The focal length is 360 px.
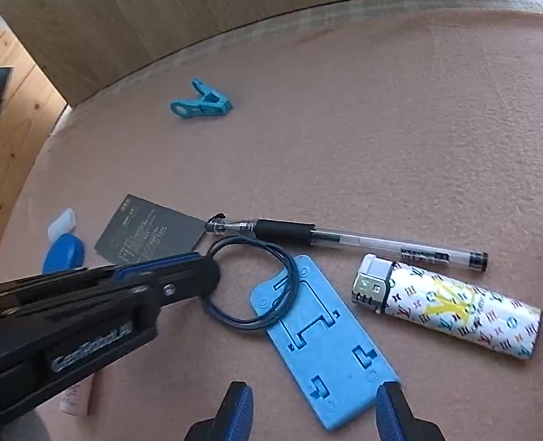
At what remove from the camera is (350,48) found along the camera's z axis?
248mm

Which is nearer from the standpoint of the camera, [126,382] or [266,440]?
[266,440]

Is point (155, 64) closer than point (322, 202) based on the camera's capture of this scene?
No

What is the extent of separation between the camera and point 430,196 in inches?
6.42

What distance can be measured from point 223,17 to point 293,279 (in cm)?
31.0

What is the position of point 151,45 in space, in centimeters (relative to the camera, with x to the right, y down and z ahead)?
(-14.5, -21.5, 37.4)

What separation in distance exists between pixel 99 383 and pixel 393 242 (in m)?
0.197

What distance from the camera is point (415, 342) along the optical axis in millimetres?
133

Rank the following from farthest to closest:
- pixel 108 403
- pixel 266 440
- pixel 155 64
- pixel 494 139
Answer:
pixel 155 64
pixel 108 403
pixel 494 139
pixel 266 440

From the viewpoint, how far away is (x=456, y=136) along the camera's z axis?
0.174 meters

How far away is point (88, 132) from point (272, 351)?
352 millimetres

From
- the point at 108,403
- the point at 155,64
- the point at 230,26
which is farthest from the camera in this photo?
the point at 155,64

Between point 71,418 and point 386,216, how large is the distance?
242 millimetres

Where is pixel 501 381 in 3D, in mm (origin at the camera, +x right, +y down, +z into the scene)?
(92, 60, 110)

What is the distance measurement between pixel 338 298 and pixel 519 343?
0.265 feet

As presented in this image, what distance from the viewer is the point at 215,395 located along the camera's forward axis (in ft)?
0.521

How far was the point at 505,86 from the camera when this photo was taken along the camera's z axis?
0.585 ft

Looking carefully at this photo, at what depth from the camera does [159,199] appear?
24.7 centimetres

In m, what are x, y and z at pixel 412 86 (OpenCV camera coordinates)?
(0.085, -0.090, 0.205)

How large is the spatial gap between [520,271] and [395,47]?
0.604 feet

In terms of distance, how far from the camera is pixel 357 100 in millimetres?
215

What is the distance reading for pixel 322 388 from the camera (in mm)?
135

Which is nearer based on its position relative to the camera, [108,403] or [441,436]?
[441,436]
